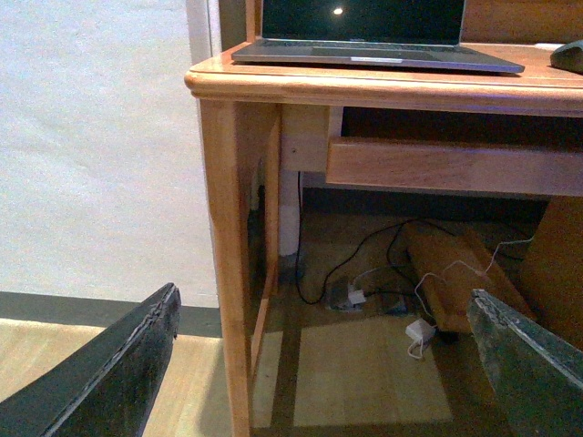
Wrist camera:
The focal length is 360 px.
Between pixel x=312, y=94 and pixel x=98, y=381, what's closest to the camera?
Answer: pixel x=98, y=381
Between the wooden pull-out rail located at x=446, y=164 and pixel x=393, y=360, what's closest to the camera?
Answer: the wooden pull-out rail located at x=446, y=164
Between pixel x=224, y=243 and pixel x=91, y=111, what's closest to the camera?
Answer: pixel x=224, y=243
Between pixel x=128, y=401 and pixel x=71, y=93, what's closest to the camera?
Answer: pixel x=128, y=401
